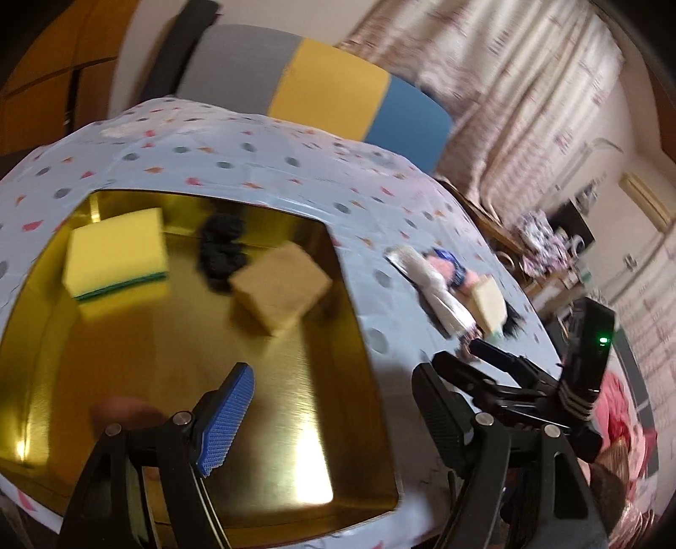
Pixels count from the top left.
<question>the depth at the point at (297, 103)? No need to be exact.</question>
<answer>Looks like 76 centimeters.</answer>
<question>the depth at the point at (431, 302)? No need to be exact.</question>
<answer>Looks like 37 centimeters.</answer>
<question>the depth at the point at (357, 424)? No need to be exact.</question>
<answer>Looks like 18 centimeters.</answer>
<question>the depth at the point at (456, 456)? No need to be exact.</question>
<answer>Looks like 7 centimeters.</answer>
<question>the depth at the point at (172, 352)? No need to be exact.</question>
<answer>Looks like 17 centimeters.</answer>
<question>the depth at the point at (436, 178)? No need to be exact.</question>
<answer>Looks like 123 centimeters.</answer>
